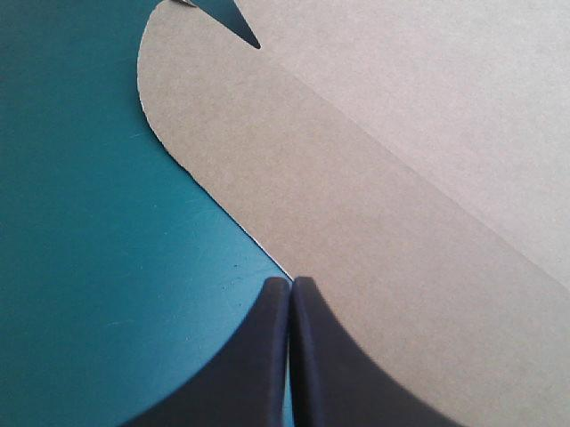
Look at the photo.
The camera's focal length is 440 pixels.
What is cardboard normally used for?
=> Packaging and making boxes
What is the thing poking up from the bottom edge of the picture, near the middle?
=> It is the dark, pointed tip of what is probably the gripper.
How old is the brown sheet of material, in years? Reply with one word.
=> Unknown
Give the depth of the surface at (395,143) relative to the camera. No need to be exact.
=> That's 315 millimeters.
The surface at (73,310) and the point @ (373,178): how much farther off is the second one? No need to be exact.
=> Approximately 39 millimeters.
Which has the lower depth value, the surface at (501,205) or the surface at (241,360)?
=> The surface at (241,360) is closer.
